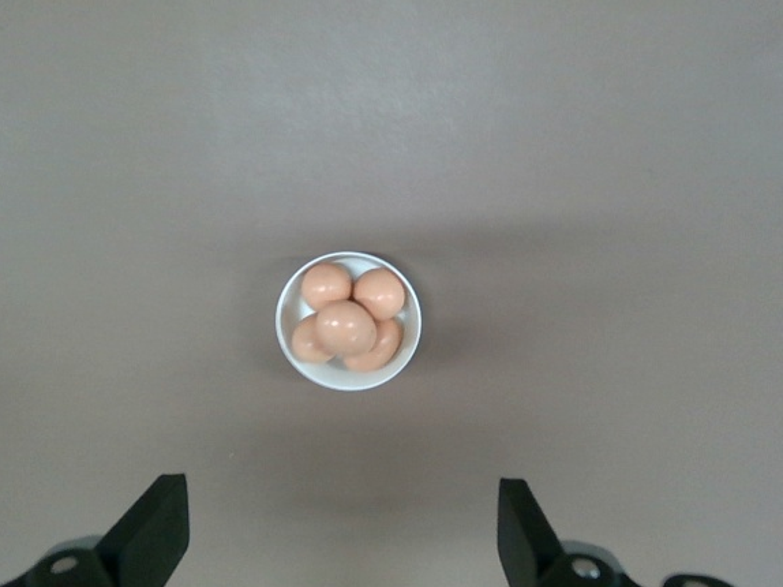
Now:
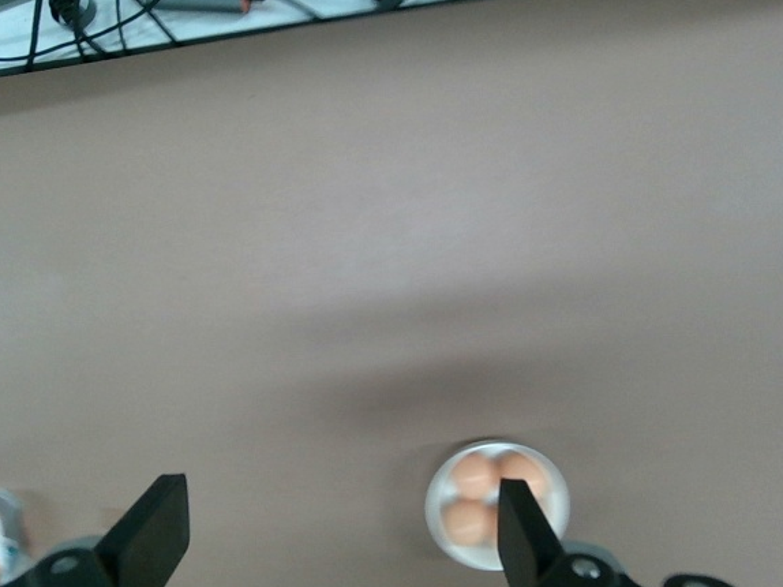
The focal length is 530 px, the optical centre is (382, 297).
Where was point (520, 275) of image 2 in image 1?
[405, 65]
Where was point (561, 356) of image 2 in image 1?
[442, 169]
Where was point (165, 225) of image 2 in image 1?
out of view
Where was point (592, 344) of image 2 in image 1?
[479, 159]
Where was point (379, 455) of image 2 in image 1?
[231, 264]
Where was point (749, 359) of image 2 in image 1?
[648, 194]
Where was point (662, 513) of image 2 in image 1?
[530, 353]
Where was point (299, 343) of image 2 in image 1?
[142, 125]
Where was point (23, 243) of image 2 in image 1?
out of view
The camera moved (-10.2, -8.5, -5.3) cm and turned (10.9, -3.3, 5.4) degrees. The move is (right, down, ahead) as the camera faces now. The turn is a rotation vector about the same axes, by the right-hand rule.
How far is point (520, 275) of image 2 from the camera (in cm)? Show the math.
Same point in image 1: (405, 65)
Lens distortion: small
Without the rotation = (405, 65) rotated by (-10.9, 3.3, -5.4) degrees = (417, 174)
Shift in x = 417 - 520 = -103 px
Pixels from centre = 417 - 382 = 35 px
Depth = (focal length × move right - pixels from centre × move ahead) / shift = (530 × (-10.2) - 35 × (-5.3)) / (-103) = (-5406 - (-185.5)) / (-103) = -5220.5 / (-103) = 50.7 cm
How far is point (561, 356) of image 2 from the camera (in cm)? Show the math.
Same point in image 1: (442, 169)
Lens distortion: small
Without the rotation = (442, 169) rotated by (-10.9, 3.3, -5.4) degrees = (464, 265)
Shift in x = 464 - 561 = -97 px
Pixels from centre = 464 - 382 = 82 px
Depth = (focal length × move right - pixels from centre × move ahead) / shift = (530 × (-10.2) - 82 × (-5.3)) / (-97) = (-5406 - (-434.6)) / (-97) = -4971.4 / (-97) = 51.3 cm
